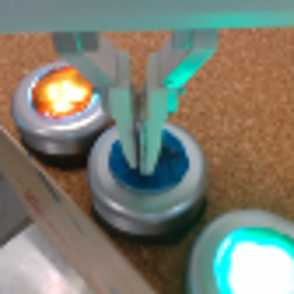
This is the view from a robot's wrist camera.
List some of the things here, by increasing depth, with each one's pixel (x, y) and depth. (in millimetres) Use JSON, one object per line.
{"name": "round silver push light", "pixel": [243, 250], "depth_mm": 172}
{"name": "round silver push light", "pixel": [155, 204], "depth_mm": 190}
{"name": "round silver push light", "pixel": [57, 110], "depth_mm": 224}
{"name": "cardboard box", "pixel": [96, 260], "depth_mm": 333}

